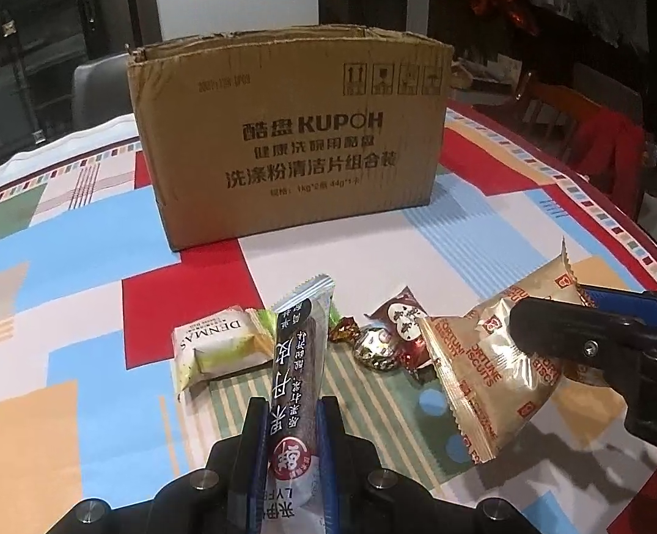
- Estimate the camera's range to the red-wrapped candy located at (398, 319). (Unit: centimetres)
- It's 22 cm away.
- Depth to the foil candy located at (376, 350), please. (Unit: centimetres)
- Roughly 20 cm.
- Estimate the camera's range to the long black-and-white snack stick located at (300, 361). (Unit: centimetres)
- Somewhere near 13 cm.
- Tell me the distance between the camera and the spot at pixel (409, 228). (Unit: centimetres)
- 31 cm, roughly.
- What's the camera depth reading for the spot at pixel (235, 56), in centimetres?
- 20 cm or so.
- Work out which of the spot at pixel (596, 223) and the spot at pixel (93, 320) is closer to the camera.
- It looks like the spot at pixel (93, 320) is nearer.
